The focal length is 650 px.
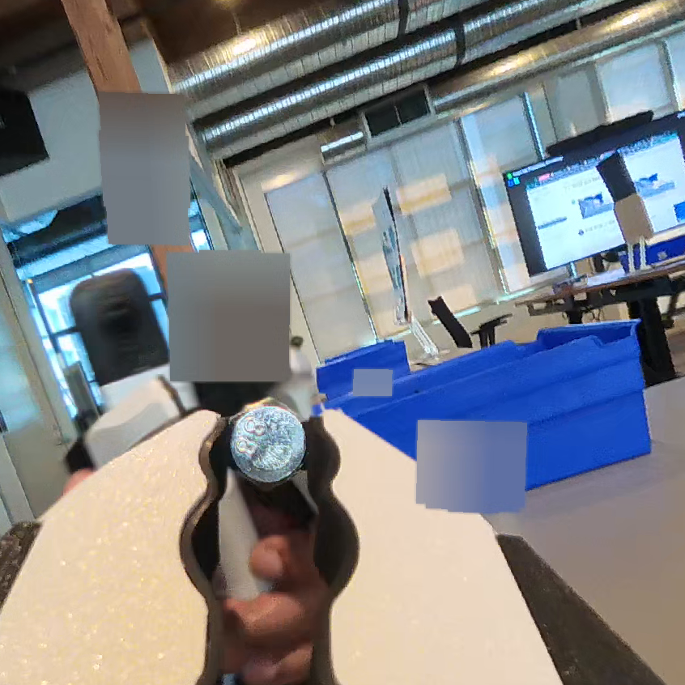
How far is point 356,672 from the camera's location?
6.9cm

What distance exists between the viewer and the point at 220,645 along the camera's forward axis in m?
0.07

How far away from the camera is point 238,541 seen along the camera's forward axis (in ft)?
0.76

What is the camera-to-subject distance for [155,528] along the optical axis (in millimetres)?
88

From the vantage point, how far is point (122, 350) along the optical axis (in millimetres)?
297

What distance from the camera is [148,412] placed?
170mm

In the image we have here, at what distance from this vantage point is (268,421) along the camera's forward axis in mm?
128
